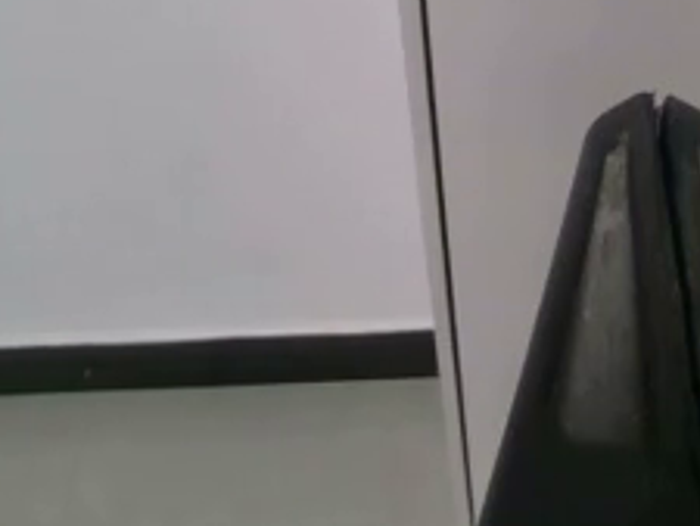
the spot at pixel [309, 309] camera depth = 1103 mm
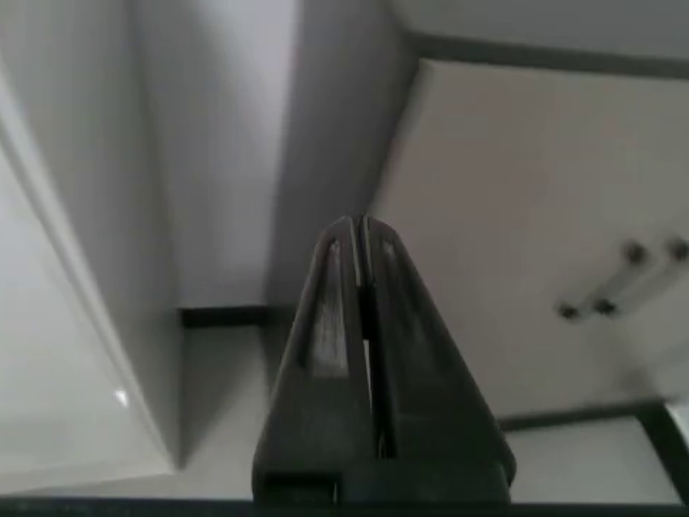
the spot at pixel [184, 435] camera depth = 880 mm
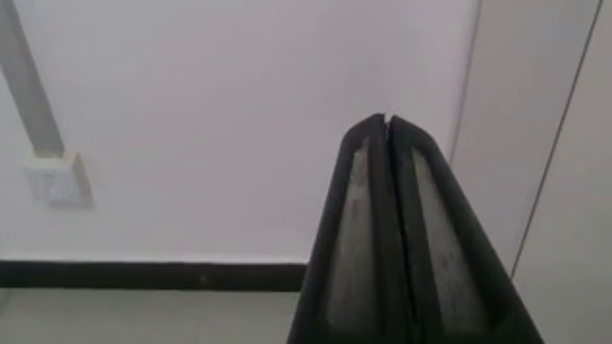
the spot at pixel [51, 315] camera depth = 1133 mm
